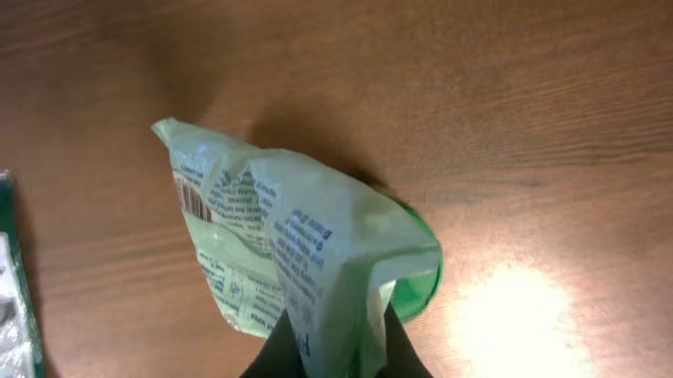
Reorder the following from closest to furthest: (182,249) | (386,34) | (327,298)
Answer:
(327,298), (386,34), (182,249)

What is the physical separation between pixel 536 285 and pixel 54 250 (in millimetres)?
371

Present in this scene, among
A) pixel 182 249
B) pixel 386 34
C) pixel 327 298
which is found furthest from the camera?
pixel 182 249

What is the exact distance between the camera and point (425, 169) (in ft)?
0.82

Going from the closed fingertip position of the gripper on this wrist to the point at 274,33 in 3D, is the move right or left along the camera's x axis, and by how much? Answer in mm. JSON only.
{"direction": "left", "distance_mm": 40}

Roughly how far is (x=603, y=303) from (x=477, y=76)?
20.3cm

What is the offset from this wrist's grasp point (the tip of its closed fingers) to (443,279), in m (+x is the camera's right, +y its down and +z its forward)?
(0.084, 0.036, 0.166)

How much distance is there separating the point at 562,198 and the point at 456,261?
0.297ft

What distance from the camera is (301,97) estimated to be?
242 millimetres

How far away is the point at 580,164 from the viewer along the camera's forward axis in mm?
248

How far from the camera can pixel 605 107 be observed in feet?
0.80

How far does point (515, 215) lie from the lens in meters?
0.25

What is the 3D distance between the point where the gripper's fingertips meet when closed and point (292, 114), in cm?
17.5

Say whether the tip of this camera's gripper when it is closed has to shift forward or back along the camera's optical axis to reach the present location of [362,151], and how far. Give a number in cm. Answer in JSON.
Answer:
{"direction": "forward", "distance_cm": 15.2}

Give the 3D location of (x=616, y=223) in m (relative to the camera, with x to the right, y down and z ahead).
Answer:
(0.214, 0.027, 0.255)

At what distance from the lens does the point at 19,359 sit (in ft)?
0.85

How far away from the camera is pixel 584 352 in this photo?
0.886ft

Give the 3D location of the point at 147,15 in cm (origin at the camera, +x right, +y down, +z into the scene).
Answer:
(-12.8, -12.0, 23.4)

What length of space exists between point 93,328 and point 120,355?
1.20 inches

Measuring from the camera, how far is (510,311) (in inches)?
10.43

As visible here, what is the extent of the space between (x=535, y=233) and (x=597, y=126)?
89mm

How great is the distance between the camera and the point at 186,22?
9.23 inches

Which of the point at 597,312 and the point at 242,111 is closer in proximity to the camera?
the point at 242,111

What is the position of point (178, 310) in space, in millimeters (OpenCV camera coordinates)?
(-121, 96, 265)

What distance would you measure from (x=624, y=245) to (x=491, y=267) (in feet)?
0.33

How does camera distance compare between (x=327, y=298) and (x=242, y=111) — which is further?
(x=242, y=111)
